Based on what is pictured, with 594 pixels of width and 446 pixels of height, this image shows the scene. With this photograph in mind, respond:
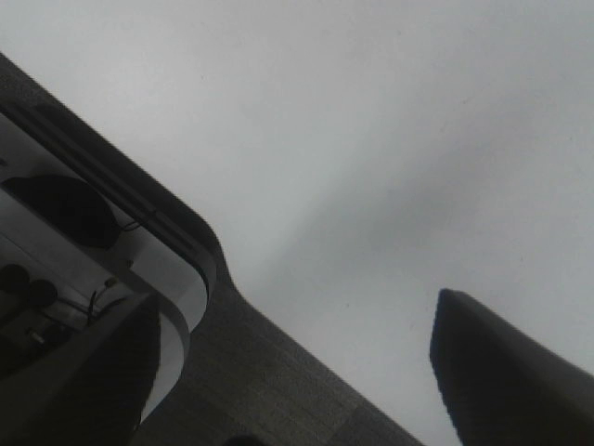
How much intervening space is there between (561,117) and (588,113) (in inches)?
0.66

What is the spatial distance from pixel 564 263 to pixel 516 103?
0.338 ft

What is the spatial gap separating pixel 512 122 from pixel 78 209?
0.540 meters

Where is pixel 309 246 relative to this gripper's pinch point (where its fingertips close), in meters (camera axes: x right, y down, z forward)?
(0.007, -0.006, 0.160)

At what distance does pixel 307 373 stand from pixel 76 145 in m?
0.728

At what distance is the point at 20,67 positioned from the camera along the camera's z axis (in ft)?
0.859

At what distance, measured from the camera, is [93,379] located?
0.270 feet

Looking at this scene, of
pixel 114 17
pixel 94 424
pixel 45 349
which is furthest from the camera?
pixel 45 349

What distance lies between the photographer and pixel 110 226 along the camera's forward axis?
26.75 inches

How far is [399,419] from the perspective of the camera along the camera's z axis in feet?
0.967

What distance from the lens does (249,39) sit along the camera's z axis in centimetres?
26.5

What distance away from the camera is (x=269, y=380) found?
1128mm

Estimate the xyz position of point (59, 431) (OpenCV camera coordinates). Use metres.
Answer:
(-0.036, 0.034, 0.070)

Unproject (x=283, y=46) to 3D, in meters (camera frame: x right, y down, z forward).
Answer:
(-0.008, -0.091, 0.267)

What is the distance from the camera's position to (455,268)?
0.286m

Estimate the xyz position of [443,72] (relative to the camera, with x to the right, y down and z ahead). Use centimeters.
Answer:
(8.6, -7.8, 27.4)

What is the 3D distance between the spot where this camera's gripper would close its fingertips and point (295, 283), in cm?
16.2

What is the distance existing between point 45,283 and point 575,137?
0.513 m

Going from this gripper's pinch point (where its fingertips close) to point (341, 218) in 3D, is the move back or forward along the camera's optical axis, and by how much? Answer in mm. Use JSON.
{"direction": "forward", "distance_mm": 159}

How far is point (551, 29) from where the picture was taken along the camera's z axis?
275 millimetres

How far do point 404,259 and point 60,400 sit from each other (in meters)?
0.235

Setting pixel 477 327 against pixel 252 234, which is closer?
pixel 477 327

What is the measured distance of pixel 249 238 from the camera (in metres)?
0.283

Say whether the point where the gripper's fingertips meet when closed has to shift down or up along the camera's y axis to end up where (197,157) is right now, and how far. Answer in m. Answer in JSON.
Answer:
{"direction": "up", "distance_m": 0.059}

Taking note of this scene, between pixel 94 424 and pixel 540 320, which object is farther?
pixel 540 320

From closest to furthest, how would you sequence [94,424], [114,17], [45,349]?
[94,424] → [114,17] → [45,349]

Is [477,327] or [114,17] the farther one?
[114,17]
